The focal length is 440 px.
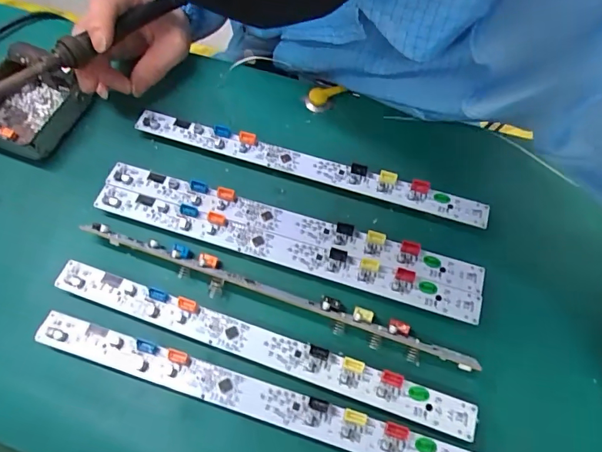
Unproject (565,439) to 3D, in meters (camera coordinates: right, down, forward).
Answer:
(0.171, 0.138, 0.288)

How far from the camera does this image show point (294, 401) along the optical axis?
275mm

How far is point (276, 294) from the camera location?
1.013 ft

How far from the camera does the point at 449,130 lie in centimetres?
35.7

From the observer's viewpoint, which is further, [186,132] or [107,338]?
[186,132]

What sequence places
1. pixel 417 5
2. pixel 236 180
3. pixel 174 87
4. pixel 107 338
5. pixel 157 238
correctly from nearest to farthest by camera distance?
pixel 417 5 → pixel 107 338 → pixel 157 238 → pixel 236 180 → pixel 174 87

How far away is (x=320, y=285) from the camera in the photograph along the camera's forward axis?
320 millimetres

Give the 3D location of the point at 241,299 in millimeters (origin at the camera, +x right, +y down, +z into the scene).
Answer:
(-42, 52, 313)

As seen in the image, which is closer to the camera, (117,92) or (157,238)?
(157,238)

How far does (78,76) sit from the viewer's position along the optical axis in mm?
338

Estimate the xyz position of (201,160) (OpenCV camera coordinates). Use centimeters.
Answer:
(-8.3, -5.5, 37.1)

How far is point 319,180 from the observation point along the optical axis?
349 millimetres

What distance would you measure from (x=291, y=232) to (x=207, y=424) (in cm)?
14.1

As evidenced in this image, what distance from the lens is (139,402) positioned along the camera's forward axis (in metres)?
0.286

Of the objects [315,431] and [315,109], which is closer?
[315,431]

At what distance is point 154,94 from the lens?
39.2cm

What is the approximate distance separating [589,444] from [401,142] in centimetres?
24.4

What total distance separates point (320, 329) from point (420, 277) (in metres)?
0.079

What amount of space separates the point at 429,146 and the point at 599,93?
0.584 feet

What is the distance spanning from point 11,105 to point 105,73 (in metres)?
0.111

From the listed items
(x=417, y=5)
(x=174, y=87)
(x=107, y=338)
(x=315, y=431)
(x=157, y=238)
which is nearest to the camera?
(x=417, y=5)

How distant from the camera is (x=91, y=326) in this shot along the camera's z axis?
0.297 m

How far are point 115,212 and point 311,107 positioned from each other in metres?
0.187
